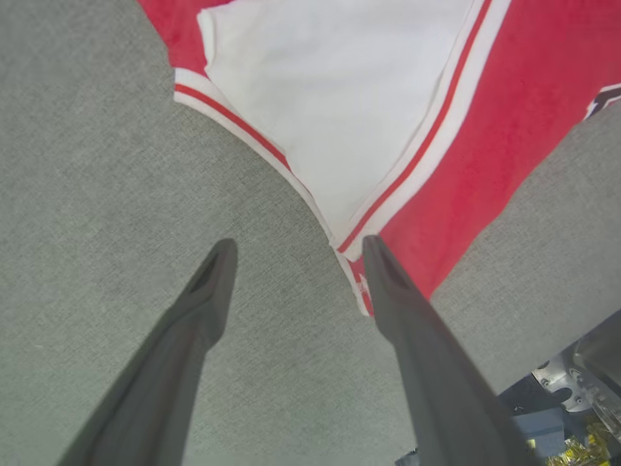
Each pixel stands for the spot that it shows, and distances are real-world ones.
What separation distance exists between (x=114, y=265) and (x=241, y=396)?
113 millimetres

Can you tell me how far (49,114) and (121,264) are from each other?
0.300ft

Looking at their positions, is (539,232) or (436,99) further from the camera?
(539,232)

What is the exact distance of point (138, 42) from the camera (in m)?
0.16

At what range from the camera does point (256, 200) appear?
0.17 meters

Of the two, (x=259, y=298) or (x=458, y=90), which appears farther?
(x=259, y=298)

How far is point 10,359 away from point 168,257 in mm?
140

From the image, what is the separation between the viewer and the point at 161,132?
16.8 cm

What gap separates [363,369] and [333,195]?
11.6 cm

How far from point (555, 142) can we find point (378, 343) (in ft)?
0.51

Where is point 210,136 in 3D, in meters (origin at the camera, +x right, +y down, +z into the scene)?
(-0.053, -0.051, 0.168)

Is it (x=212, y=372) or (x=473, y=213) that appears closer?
(x=473, y=213)

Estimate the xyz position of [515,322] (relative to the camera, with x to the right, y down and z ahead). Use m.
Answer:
(0.133, 0.058, 0.201)

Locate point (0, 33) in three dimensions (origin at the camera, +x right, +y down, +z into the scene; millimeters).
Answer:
(-172, -110, 164)

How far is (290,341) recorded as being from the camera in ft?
0.64

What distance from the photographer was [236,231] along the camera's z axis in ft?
0.59

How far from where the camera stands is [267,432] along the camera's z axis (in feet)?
0.71

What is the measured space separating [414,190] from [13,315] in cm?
25.9

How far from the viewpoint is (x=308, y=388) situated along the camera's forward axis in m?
0.21

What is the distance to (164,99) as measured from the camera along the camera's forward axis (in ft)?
0.54

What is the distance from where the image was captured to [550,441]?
0.50m
